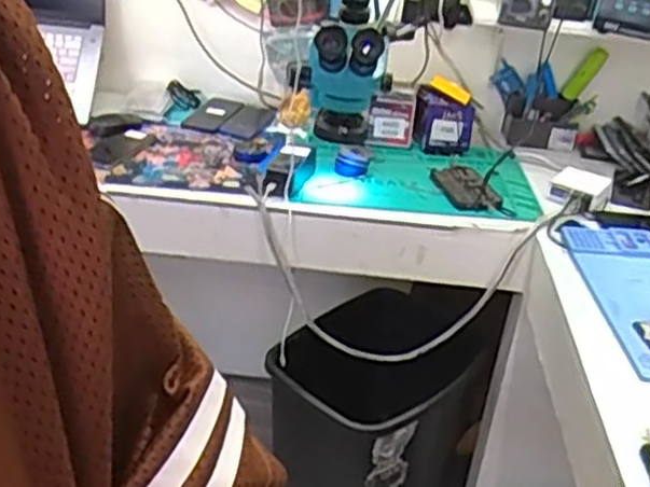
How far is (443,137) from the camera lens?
4.983ft

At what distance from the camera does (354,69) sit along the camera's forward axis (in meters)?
1.154

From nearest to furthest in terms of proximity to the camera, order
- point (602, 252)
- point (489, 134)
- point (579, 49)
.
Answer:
point (602, 252) → point (579, 49) → point (489, 134)

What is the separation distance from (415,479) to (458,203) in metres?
0.630

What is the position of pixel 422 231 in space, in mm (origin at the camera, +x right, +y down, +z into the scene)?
(163, -21, 1339)

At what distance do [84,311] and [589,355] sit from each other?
1029mm

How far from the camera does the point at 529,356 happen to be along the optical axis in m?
1.378

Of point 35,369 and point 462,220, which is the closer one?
point 35,369

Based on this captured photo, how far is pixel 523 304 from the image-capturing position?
4.505ft

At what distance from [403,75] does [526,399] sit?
2.093 feet

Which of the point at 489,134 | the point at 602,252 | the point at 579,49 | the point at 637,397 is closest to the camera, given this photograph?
the point at 637,397

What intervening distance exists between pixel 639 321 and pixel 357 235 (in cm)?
47.1

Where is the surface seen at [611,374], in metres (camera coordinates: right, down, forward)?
(0.401, 0.183, 1.115)

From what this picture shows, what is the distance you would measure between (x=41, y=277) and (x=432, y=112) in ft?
4.340

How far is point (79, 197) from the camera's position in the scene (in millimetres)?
225

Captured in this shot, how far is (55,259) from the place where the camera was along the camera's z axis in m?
0.225

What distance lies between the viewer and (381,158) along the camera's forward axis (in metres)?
1.471

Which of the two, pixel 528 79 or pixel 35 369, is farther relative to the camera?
pixel 528 79

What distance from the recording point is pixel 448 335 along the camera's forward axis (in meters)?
1.434

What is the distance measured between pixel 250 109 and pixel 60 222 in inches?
54.98

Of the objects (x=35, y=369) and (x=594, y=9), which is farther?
(x=594, y=9)

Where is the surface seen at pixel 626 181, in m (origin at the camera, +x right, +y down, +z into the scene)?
(0.586, -0.120, 1.550)

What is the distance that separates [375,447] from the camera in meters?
1.347
